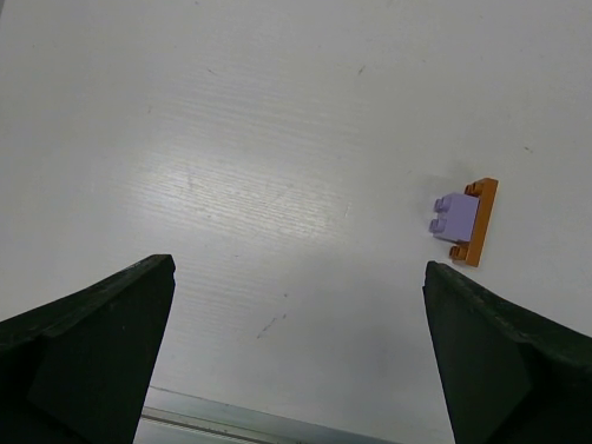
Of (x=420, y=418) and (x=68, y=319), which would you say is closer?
(x=68, y=319)

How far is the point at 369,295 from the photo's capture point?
1.145 feet

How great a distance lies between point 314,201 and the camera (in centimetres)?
35.4

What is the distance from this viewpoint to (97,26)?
36.9 centimetres

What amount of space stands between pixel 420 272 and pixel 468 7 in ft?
0.702

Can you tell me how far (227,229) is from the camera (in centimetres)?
35.5

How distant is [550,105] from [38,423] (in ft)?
1.265

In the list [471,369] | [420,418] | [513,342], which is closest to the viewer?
[513,342]

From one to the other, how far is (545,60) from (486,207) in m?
0.139

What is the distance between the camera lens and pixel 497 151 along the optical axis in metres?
0.351

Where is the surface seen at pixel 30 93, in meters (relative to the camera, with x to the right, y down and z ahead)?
(-0.208, -0.101, 0.368)

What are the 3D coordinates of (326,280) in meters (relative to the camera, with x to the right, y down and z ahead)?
(0.023, 0.044, 0.351)

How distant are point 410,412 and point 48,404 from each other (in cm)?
31.1

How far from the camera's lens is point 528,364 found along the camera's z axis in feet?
0.244

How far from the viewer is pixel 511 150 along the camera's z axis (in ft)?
1.152

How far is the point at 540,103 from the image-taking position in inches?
13.87

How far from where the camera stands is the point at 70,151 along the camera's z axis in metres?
0.363

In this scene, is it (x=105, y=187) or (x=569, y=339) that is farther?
(x=105, y=187)

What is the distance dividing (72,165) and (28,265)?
0.083m

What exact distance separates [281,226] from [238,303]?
66 millimetres

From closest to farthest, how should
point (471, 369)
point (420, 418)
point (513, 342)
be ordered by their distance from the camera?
1. point (513, 342)
2. point (471, 369)
3. point (420, 418)

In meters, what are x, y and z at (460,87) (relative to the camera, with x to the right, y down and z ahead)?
(0.129, -0.105, 0.355)
